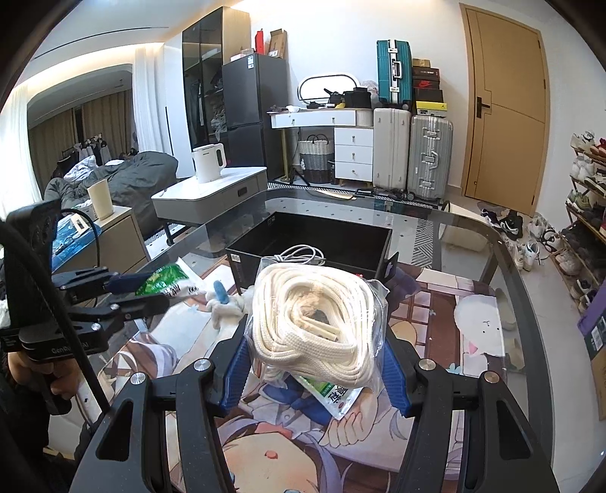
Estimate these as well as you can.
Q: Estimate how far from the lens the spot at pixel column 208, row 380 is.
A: Measured from the camera, the spot at pixel column 208, row 380 is 6.9 cm away.
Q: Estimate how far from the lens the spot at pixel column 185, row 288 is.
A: Measured from the camera, the spot at pixel column 185, row 288 is 17.8 cm away.
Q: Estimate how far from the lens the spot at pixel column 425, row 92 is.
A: Measured from the camera, the spot at pixel column 425, row 92 is 134.1 cm away.
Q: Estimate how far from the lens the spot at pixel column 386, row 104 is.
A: Measured from the camera, the spot at pixel column 386, row 104 is 149.2 cm away.
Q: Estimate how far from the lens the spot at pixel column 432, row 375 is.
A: Measured from the camera, the spot at pixel column 432, row 375 is 6.9 cm away.
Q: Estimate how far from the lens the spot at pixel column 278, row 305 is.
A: Measured from the camera, the spot at pixel column 278, row 305 is 11.2 cm away.
